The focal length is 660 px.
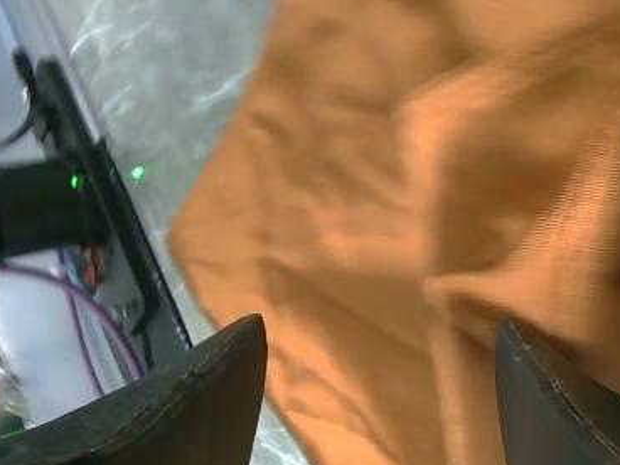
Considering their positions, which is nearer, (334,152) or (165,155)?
(334,152)

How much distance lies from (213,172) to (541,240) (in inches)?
7.36

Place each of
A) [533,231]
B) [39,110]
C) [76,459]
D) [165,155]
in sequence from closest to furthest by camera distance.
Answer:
[76,459] < [533,231] < [165,155] < [39,110]

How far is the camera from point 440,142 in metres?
0.159

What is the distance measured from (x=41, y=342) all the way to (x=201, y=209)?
0.488m

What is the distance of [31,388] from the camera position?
82.3 cm

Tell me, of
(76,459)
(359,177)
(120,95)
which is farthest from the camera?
(120,95)

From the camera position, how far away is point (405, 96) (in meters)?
0.215

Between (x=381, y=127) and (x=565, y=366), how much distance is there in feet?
0.446

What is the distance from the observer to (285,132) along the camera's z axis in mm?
273

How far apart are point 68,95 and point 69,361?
0.274 meters

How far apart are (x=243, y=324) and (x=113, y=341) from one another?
402mm

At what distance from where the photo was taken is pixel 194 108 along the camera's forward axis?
34.3 cm

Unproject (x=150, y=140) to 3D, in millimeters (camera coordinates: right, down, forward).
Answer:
(-89, -52, 396)

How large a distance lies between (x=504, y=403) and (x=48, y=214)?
38.1cm

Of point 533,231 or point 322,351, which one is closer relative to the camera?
point 533,231

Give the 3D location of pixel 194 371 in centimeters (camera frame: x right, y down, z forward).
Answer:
(-1.9, 2.3, 11.2)

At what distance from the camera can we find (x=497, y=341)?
0.139 meters

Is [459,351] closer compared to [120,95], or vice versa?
[459,351]

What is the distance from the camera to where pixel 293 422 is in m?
0.296

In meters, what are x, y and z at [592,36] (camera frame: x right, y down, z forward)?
(0.058, -0.040, 0.130)

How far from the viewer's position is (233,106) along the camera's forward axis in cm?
31.1

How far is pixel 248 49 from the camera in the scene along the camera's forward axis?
0.292 metres
